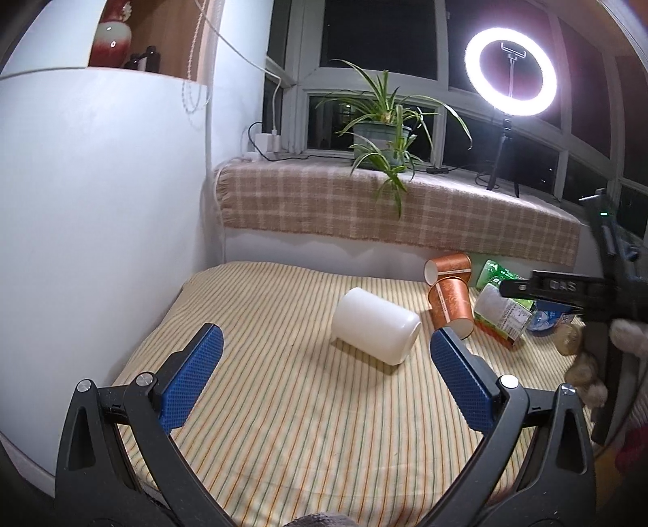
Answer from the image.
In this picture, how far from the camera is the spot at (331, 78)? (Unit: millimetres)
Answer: 981 millimetres.
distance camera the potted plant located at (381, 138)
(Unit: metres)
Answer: 0.52 metres.
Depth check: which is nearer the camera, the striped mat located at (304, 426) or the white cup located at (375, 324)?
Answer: The striped mat.
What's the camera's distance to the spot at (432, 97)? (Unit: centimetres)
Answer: 95 centimetres.
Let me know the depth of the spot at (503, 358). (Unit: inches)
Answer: 11 inches.
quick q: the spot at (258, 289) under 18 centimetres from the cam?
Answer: Nope.
